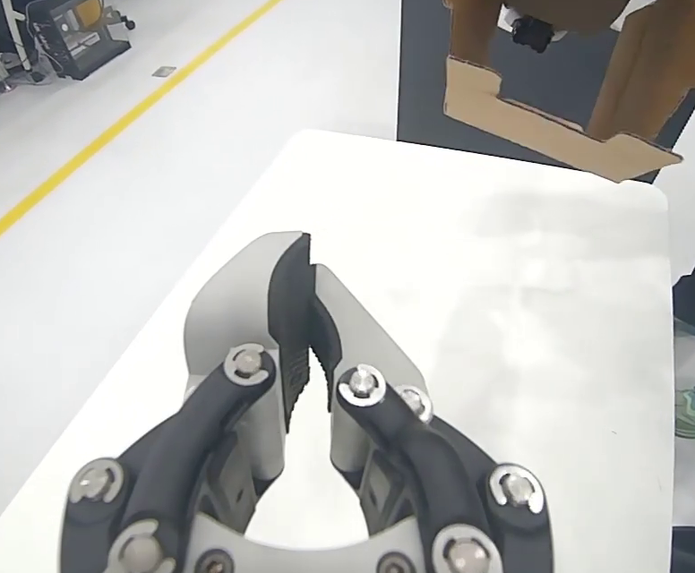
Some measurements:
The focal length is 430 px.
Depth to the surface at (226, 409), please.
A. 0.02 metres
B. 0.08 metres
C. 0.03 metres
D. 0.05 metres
B
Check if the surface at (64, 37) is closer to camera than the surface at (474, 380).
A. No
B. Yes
A
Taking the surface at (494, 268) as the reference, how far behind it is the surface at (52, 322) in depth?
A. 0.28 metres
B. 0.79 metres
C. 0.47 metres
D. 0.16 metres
B
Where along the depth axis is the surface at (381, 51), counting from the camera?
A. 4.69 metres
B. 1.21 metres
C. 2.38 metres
C
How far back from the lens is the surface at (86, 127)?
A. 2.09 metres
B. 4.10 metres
A
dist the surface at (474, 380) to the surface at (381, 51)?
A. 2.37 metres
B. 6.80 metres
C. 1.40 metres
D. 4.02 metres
A
